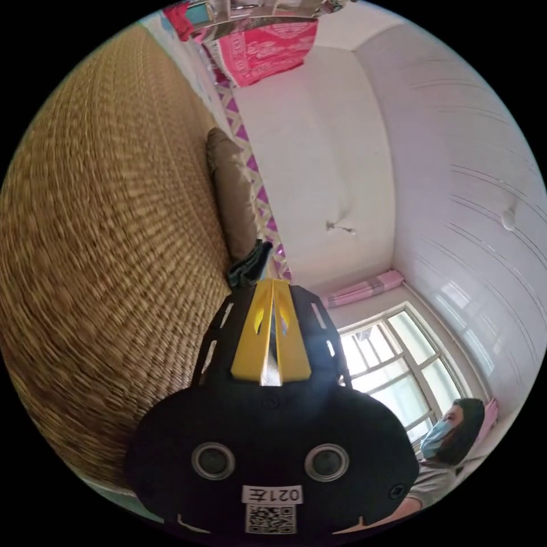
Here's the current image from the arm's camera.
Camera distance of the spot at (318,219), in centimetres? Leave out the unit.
242
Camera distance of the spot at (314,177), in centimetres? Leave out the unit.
201
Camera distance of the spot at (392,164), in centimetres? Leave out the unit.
193
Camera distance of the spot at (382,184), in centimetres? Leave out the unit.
215
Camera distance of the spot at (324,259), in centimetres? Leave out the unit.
289
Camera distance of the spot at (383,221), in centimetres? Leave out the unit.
255
